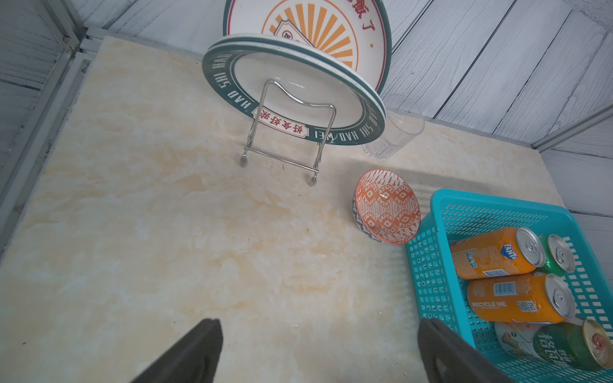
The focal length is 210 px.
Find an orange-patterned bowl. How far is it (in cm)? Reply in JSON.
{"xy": [386, 206], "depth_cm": 37.4}
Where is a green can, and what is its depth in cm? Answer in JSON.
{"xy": [558, 265], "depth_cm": 31.1}
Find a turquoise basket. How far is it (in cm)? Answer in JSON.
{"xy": [465, 214], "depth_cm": 35.2}
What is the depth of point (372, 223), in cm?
35.9
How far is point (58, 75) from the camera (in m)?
0.313
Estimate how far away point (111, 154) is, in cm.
27.5
